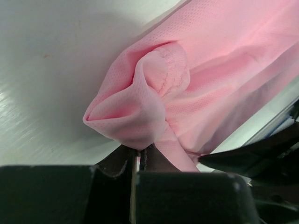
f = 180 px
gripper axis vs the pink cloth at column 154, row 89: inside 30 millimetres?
No
